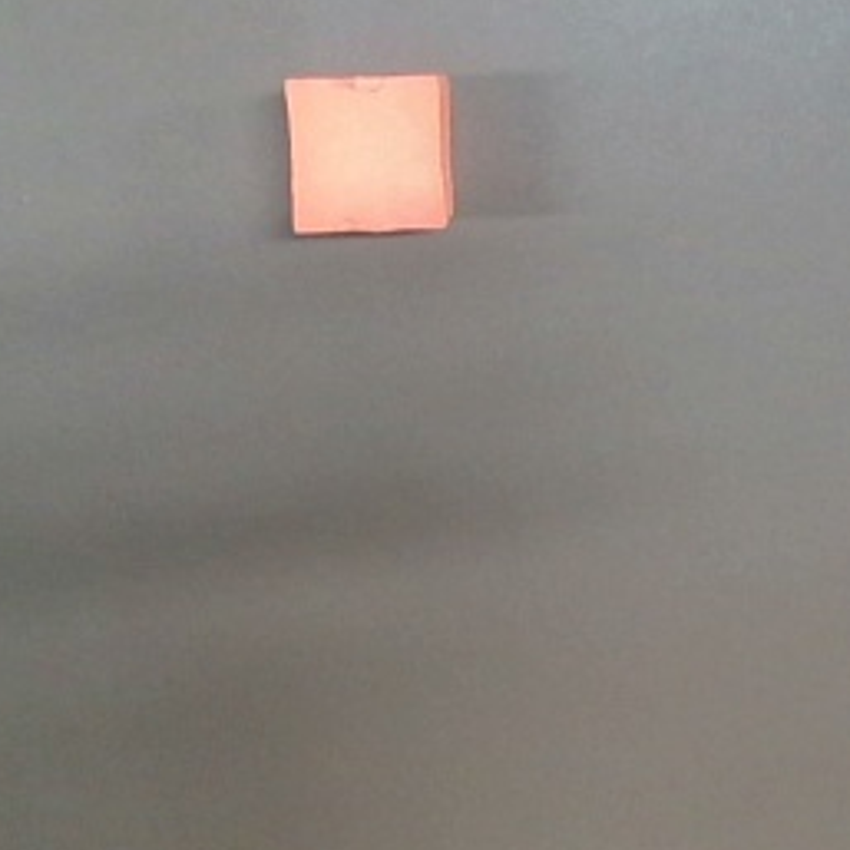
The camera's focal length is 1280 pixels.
### Width across the orange block @ (x=365, y=133), please. A rough figure will do. Don't use digits.
six centimetres

### What depth does the camera see the orange block @ (x=365, y=133) at? A rough figure will do. Don't use digits.
fifty-one centimetres

